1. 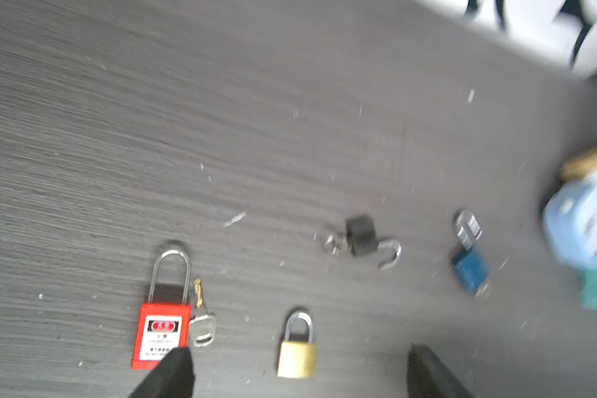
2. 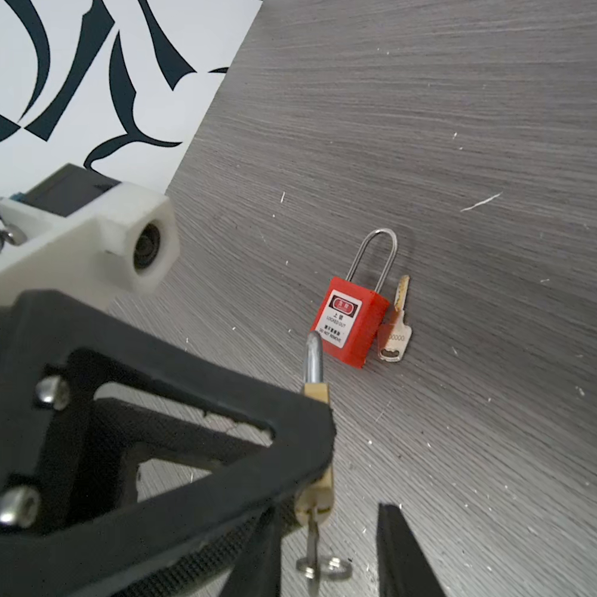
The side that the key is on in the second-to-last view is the left.
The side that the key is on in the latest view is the right.
